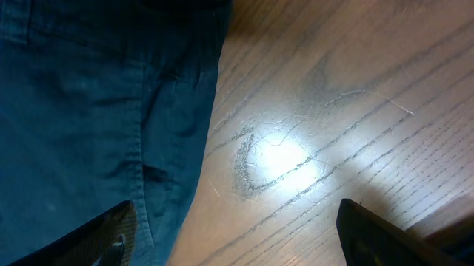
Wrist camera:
(1) the 3d offset from hand to the navy garment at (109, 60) in hand frame
(in cm) Answer in a sentence.
Solution: For the tool tip to get to the navy garment, move it 8.9 cm left, 4.7 cm up and 10.2 cm forward.
